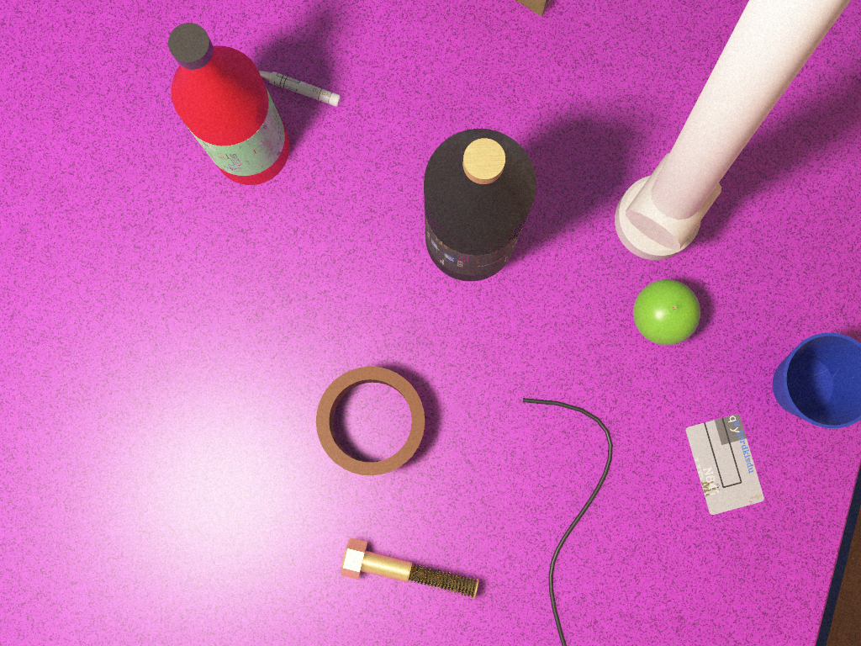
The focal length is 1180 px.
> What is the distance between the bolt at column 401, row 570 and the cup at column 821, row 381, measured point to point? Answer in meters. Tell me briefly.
approx 0.440 m
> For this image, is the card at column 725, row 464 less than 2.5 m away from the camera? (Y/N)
Y.
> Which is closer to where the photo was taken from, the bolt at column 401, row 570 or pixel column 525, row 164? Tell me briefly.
The closer one is pixel column 525, row 164.
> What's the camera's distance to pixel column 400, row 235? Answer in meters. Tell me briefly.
1.156 m from the camera.
